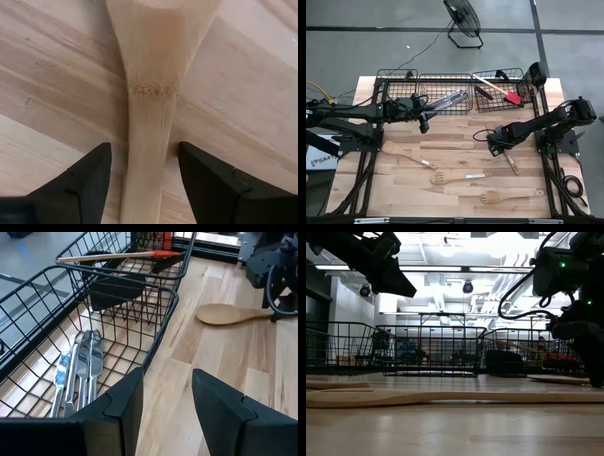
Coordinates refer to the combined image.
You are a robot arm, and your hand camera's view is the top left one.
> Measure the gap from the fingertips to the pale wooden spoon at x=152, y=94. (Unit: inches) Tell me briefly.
Distance is 1.5 in.
